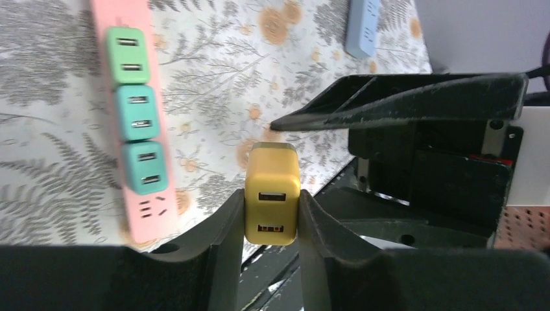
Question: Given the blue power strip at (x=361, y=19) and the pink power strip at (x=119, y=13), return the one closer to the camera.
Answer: The pink power strip

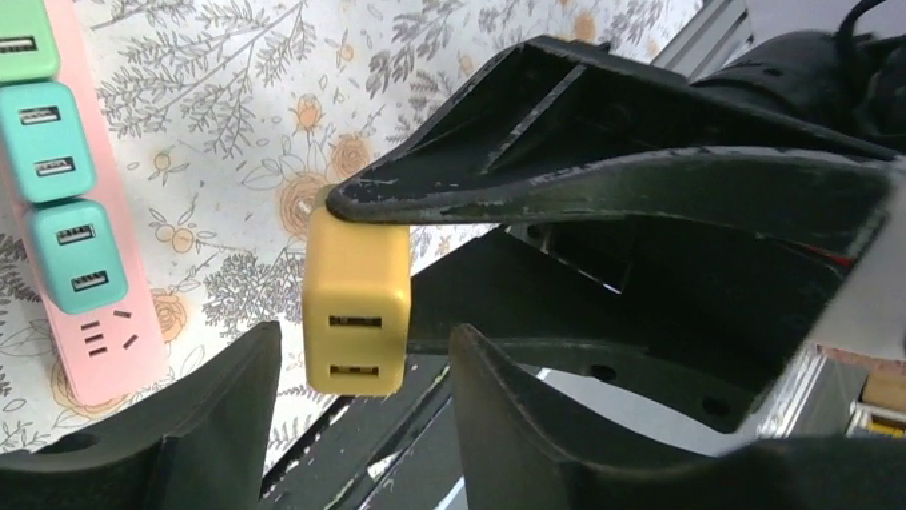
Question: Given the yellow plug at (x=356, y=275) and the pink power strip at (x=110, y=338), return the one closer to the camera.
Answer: The yellow plug

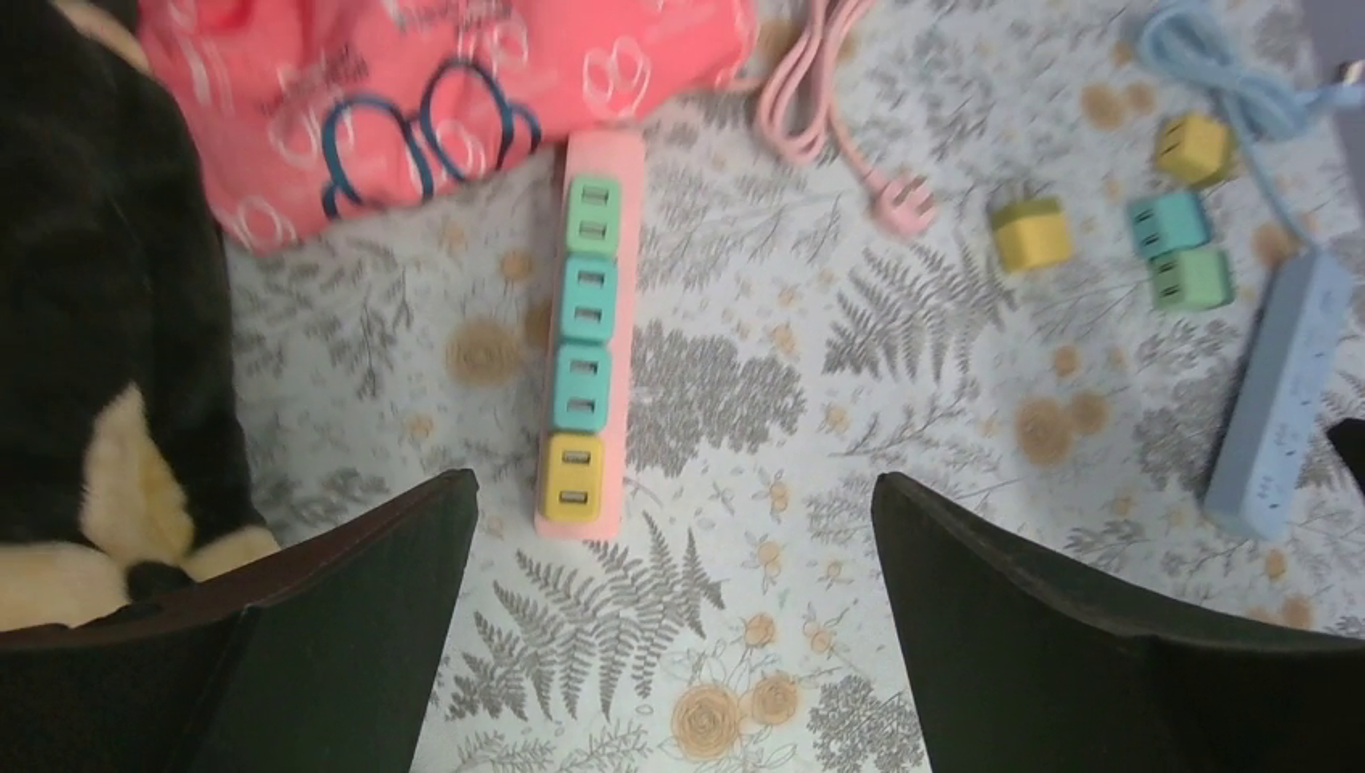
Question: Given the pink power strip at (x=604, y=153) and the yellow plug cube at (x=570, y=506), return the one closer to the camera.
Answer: The yellow plug cube

